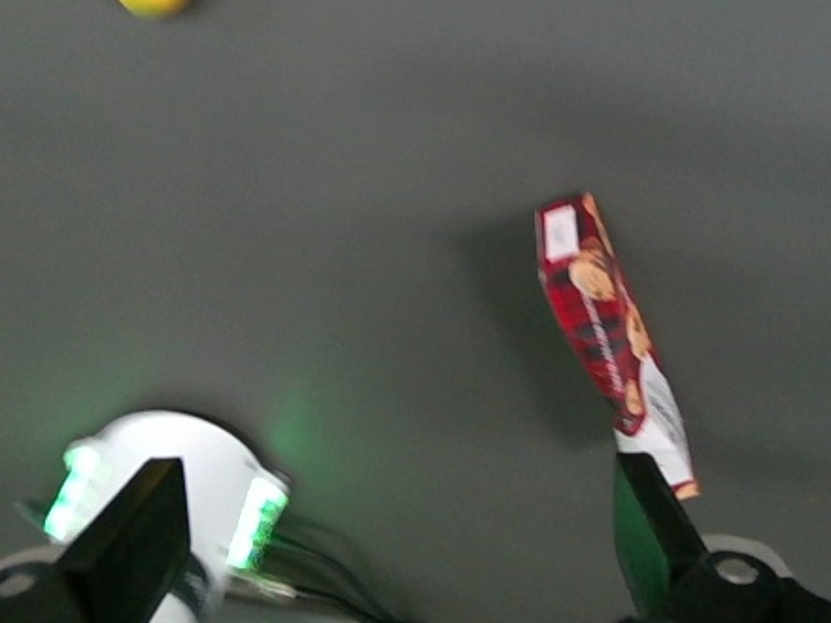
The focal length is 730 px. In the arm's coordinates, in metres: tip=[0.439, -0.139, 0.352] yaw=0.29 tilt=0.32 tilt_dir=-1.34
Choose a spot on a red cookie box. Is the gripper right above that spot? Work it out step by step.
Red cookie box: pixel (610, 338)
Spot straight below the gripper: (434, 60)
Error right in the picture ≈ 0.107 m
Error up in the picture ≈ -0.148 m
Picture right, in the arm's axes = (cos(yaw), sin(yaw)) = (cos(0.29), sin(0.29)) = (0.958, 0.286)
Picture up, in the arm's axes = (-sin(yaw), cos(yaw)) = (-0.286, 0.958)
Move = error right × picture right + error up × picture up = 0.107 × (0.958, 0.286) + (-0.148) × (-0.286, 0.958) = (0.145, -0.111) m
Target = tip + move = (0.439, -0.139) + (0.145, -0.111) = (0.584, -0.250) m
Length of the move = √(0.145² + (-0.111)²) = 0.183 m
Lined up (within 0.02 m)? 0.183 ≥ 0.02, so no
